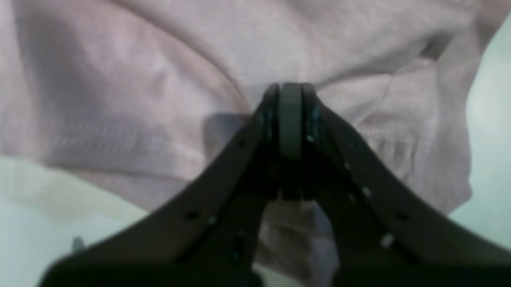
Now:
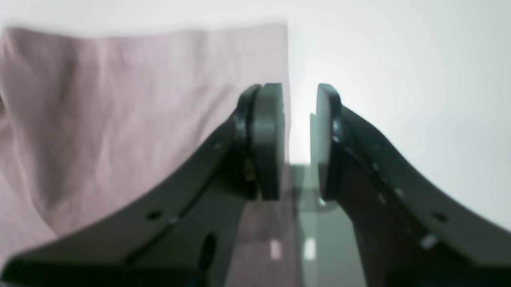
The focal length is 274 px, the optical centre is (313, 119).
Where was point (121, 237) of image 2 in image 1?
on the gripper
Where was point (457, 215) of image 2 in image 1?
on the gripper
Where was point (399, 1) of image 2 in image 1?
out of view
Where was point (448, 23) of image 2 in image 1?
out of view
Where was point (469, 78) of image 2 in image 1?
out of view
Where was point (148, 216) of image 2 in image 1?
on the gripper
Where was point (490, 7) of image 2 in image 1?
out of view
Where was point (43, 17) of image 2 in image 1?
out of view
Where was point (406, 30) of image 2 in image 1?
out of view
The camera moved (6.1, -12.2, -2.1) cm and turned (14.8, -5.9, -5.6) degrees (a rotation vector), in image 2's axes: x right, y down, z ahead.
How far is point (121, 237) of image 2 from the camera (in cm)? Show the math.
Same point in image 1: it moves with the camera, so can't triangulate
Estimated depth ≈ 4.9 cm
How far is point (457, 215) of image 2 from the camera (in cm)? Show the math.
Same point in image 1: it moves with the camera, so can't triangulate
Estimated depth ≈ 5.6 cm
